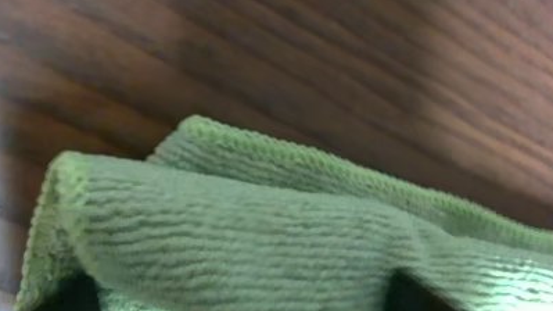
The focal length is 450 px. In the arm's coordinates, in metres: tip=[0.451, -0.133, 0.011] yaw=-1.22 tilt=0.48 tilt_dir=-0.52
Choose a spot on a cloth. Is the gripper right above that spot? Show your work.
Cloth: pixel (240, 239)
Where the gripper would land: (229, 291)
Error right in the picture ~ -0.002 m
Error up in the picture ~ 0.016 m
Picture right, in the arm's axes = (cos(yaw), sin(yaw)) = (cos(-1.22), sin(-1.22)) = (0.344, -0.939)
Picture up, in the arm's axes = (-sin(yaw), cos(yaw)) = (0.939, 0.344)
Move = error right * picture right + error up * picture up = -0.002 * (0.344, -0.939) + 0.016 * (0.939, 0.344) = (0.014, 0.007) m
New position = tip + move = (0.451, -0.133) + (0.014, 0.007) = (0.465, -0.126) m
Length of the move = sqrt(0.014**2 + 0.007**2) = 0.016 m
Lined up (within 0.02 m)? 0.016 < 0.02, so yes
